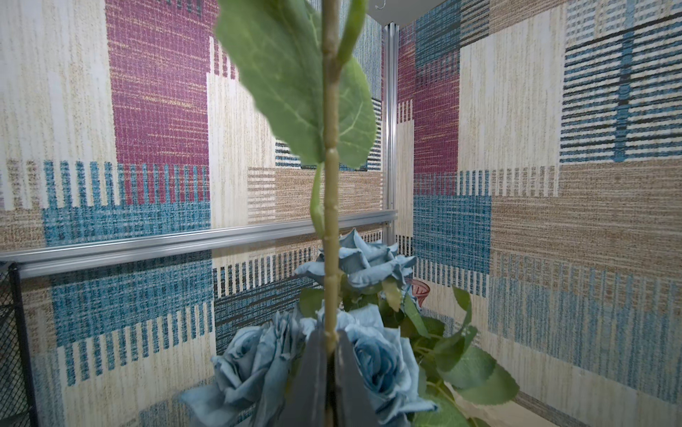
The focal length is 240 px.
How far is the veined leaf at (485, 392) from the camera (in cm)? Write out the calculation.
Actual size ~ 3.5 cm
Opposite edges: (471, 402), (511, 376)
Apparent size = sqrt((511 - 471)**2 + (402 - 376)**2) = 48 px
Depth = focal length * actual size / apparent size = 240 * 3.5 / 48 = 17.5 cm
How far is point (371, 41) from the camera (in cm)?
72.5
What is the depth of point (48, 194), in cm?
32.6
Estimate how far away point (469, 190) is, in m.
0.64
